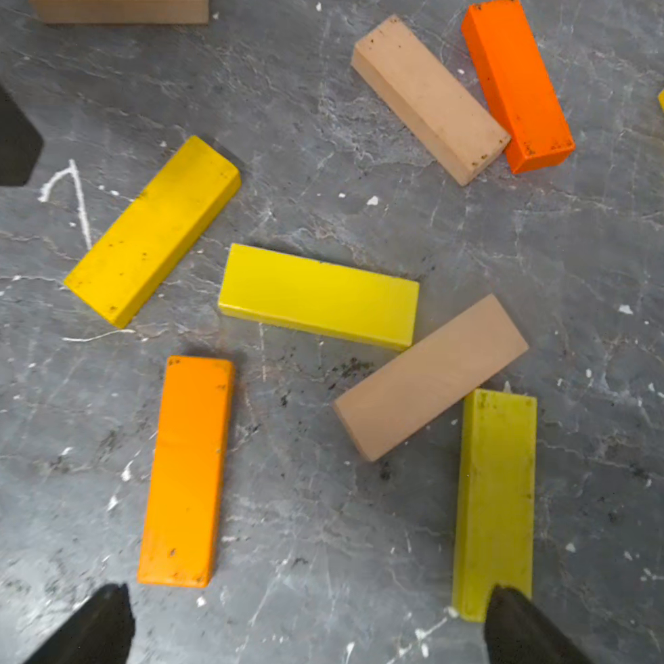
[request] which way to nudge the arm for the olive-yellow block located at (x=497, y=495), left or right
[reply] right
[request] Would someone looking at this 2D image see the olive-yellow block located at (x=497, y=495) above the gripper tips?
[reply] yes
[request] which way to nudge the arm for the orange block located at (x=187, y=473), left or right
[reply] left
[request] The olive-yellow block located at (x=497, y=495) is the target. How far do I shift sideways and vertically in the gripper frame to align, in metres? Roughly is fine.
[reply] right 0.08 metres, down 0.05 metres
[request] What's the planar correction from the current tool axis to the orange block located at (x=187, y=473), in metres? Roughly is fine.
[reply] left 0.06 metres, down 0.04 metres
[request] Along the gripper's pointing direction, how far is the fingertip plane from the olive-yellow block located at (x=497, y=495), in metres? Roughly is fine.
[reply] around 0.09 metres
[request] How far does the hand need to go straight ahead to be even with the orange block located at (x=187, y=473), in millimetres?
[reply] around 86 millimetres
